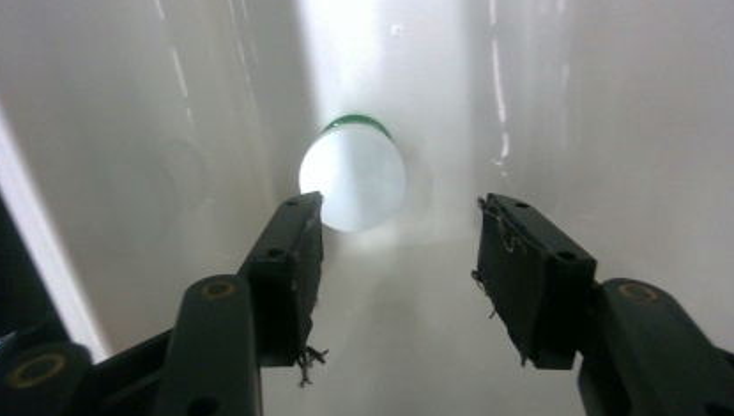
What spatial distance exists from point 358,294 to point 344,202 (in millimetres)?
99

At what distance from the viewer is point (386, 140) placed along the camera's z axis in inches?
5.45

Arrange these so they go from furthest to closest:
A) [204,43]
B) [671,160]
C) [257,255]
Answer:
[671,160] > [204,43] > [257,255]

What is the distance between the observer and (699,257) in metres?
0.222

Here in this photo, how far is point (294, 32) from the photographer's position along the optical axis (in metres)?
0.177

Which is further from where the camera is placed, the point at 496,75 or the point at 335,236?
the point at 335,236

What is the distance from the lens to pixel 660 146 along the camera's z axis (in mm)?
199

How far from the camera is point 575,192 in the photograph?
0.679ft

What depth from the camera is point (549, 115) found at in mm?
192

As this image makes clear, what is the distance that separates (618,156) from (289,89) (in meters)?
0.172

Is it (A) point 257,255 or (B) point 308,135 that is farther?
(B) point 308,135

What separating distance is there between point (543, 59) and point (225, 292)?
180 mm

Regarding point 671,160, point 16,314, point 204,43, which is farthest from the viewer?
point 16,314

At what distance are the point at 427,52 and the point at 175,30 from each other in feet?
0.383

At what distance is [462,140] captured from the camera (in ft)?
0.643

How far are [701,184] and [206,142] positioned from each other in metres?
0.262

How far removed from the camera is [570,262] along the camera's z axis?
0.071 metres

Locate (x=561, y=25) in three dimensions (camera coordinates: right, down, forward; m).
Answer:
(0.090, -0.085, 0.178)

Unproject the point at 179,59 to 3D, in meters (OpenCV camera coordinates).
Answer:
(-0.088, -0.070, 0.179)

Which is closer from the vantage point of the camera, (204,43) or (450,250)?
(204,43)

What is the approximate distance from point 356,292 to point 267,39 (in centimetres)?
14.3

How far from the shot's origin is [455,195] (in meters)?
0.206

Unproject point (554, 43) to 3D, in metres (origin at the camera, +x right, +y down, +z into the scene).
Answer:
(0.088, -0.077, 0.180)
